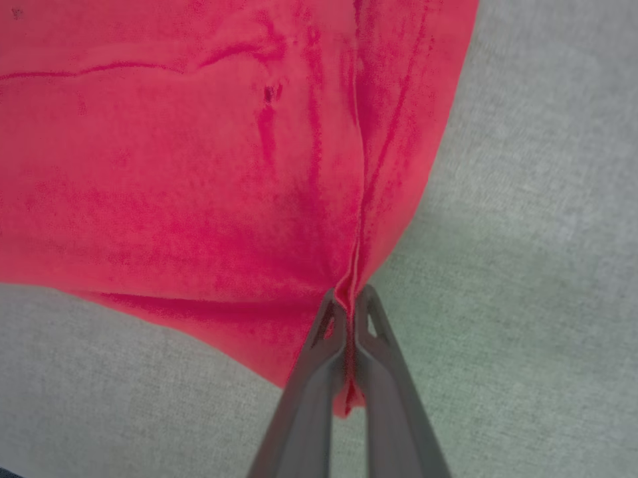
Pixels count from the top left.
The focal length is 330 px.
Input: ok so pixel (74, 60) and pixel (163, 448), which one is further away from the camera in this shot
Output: pixel (163, 448)
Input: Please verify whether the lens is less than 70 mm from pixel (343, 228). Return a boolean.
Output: false
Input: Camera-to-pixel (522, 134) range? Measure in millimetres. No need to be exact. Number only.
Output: 112
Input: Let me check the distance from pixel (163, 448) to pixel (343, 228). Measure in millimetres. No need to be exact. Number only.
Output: 126
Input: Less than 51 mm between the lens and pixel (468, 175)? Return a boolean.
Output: false
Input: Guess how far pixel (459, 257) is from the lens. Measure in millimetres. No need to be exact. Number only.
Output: 117
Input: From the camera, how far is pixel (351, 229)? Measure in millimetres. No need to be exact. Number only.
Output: 110
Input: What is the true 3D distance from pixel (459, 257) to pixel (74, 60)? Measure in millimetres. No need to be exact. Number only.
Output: 155
